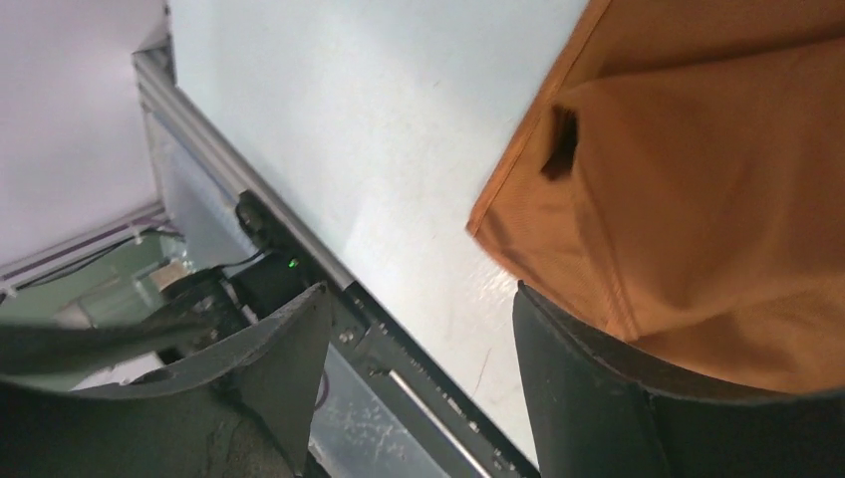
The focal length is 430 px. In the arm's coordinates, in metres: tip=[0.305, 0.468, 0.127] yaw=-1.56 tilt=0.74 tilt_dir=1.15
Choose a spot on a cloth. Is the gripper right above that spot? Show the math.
Cloth: pixel (653, 136)
Where the gripper would land: (558, 178)
Offset right in the image ≈ 0.038 m
Offset up in the image ≈ 0.035 m
Image right, in the arm's axes = (cos(yaw), sin(yaw)) = (cos(-1.56), sin(-1.56)) = (0.011, -1.000)
Image up, in the arm's axes = (-sin(yaw), cos(yaw)) = (1.000, 0.011)
Move = offset right × image right + offset up × image up = 0.038 × (0.011, -1.000) + 0.035 × (1.000, 0.011) = (0.035, -0.038) m
Goal = tip + move = (0.305, 0.468) + (0.035, -0.038) = (0.340, 0.430) m
Distance to move = √(0.035² + (-0.038)²) = 0.052 m
Lined up (within 0.02 m)? 0.052 ≥ 0.02, so no
